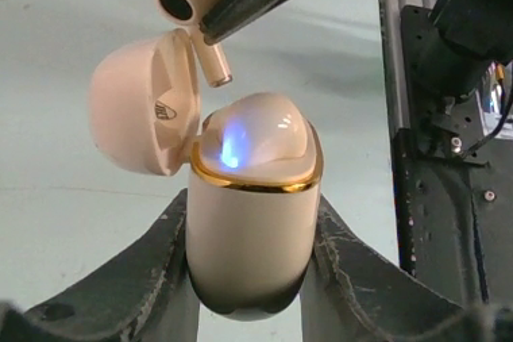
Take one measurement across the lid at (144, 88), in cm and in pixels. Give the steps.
True size: about 2.1 cm
Edge pixels: (144, 41), (144, 172)
Size in the image = 172 - 41 = 131 px
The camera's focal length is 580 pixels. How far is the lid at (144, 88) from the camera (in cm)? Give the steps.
Distance = focal length * true size / size in the image = 580 * 2.1 / 131 = 9.3 cm
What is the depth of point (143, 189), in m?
0.464
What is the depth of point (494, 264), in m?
0.477
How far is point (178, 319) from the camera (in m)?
0.100
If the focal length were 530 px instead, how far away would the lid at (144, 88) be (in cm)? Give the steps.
Distance = focal length * true size / size in the image = 530 * 2.1 / 131 = 8.5 cm
